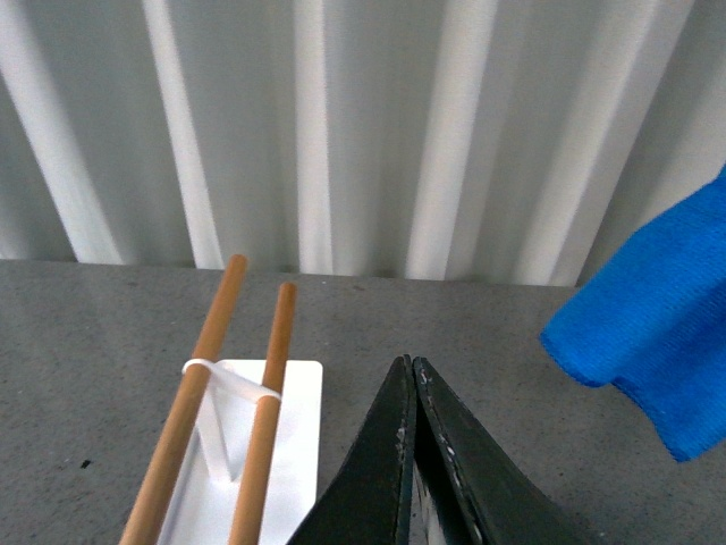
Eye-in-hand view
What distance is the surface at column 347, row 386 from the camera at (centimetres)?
44.6 centimetres

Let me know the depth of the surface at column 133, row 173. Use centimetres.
55.3 centimetres

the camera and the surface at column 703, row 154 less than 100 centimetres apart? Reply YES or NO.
YES

